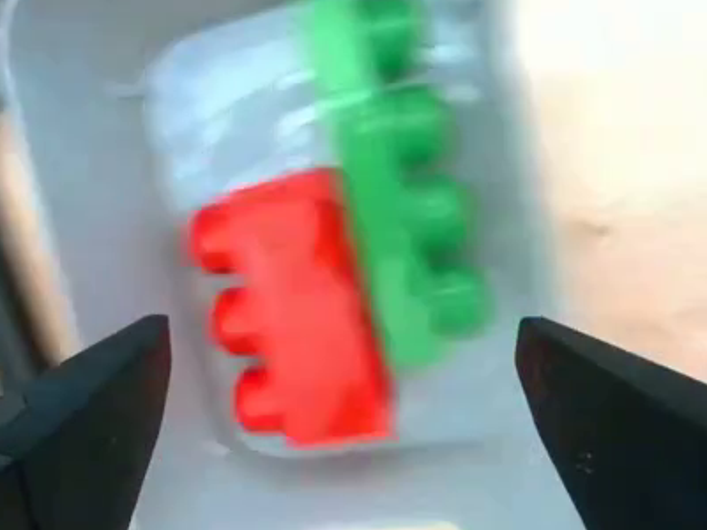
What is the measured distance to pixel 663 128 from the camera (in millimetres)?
213

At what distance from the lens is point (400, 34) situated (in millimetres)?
177

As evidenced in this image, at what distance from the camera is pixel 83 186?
18.1 cm

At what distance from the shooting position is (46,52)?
169 mm

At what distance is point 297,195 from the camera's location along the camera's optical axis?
0.198m

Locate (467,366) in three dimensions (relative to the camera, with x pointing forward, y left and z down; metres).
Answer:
(0.236, -0.045, 0.040)

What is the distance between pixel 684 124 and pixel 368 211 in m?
0.119

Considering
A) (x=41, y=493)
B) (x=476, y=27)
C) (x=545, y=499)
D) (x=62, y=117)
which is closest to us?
(x=41, y=493)

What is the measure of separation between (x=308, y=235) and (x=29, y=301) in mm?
142

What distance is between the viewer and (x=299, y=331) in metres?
0.203

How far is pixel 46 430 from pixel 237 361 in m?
0.179

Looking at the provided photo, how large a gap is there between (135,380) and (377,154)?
11.7cm

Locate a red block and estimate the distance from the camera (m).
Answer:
(290, 310), 0.203 m

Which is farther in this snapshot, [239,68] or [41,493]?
[239,68]

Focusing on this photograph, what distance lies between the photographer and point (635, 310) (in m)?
0.225

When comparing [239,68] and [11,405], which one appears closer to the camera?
[11,405]

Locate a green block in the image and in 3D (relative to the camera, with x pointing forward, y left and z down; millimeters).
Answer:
(407, 175), at (188, -17, -29)

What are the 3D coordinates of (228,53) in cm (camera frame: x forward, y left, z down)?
(21.7, 4.9, -8.2)

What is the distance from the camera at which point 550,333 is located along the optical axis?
10.1 centimetres
